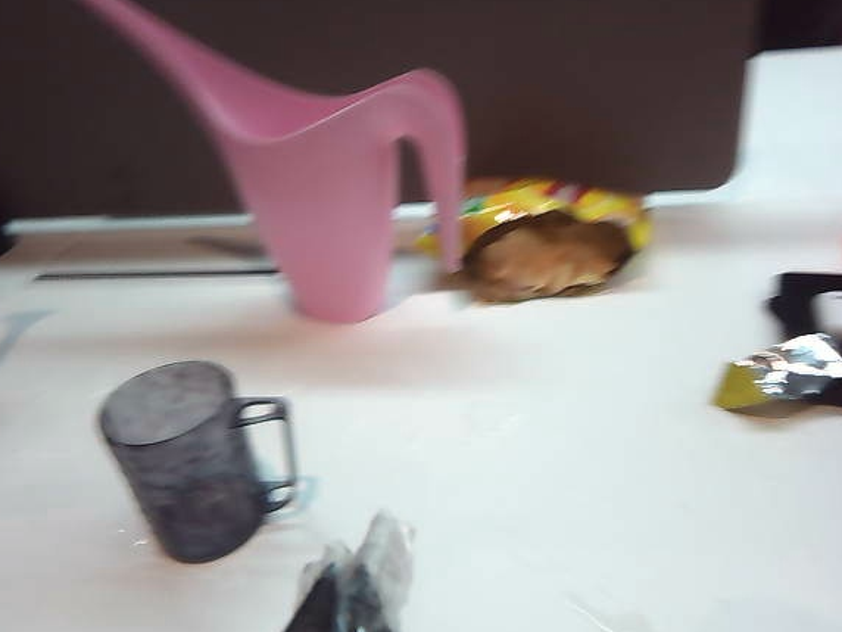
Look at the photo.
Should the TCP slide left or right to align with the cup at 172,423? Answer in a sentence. With respect to the fingers, the cup at 172,423 is located on the left.
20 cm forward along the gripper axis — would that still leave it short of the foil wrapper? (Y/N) Y
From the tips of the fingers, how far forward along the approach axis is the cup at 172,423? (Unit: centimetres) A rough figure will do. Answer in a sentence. For the fingertips to be even with the cup at 172,423, the arm must advance 22 cm.
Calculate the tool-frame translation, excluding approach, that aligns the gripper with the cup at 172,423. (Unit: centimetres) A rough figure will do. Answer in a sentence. To line the gripper up with the cup at 172,423 in its own frame, it should move 13 cm to the left and 17 cm down.
